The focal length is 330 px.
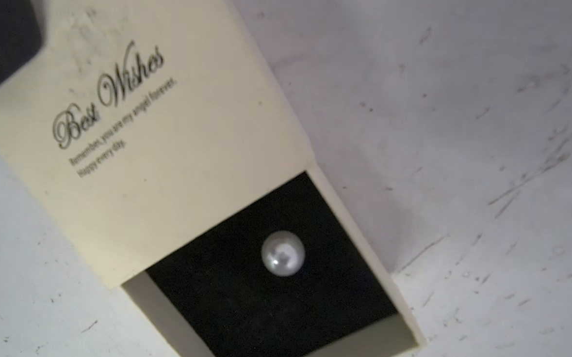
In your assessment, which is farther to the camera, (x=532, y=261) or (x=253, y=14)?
(x=532, y=261)

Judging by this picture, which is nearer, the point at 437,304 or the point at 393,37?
the point at 393,37

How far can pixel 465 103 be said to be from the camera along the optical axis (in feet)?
0.398

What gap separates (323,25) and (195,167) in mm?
61

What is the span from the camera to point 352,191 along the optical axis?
12.9 centimetres

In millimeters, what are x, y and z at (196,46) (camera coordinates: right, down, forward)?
(-23, -30, 82)

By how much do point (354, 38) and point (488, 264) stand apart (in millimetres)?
93

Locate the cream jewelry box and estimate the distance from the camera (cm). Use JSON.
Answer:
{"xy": [139, 97], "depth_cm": 8.4}

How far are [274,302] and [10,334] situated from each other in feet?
0.512

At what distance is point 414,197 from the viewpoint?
130 mm

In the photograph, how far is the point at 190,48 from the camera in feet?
0.268

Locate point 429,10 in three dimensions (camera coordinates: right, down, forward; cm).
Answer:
(4.1, -4.6, 11.4)

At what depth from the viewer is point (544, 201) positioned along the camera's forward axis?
5.12 inches

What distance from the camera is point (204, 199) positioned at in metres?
0.091

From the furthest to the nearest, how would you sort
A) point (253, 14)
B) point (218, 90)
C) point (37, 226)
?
point (37, 226)
point (253, 14)
point (218, 90)

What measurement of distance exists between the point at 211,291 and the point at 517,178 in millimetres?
113

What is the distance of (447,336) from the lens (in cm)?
14.5

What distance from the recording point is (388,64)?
0.118 meters
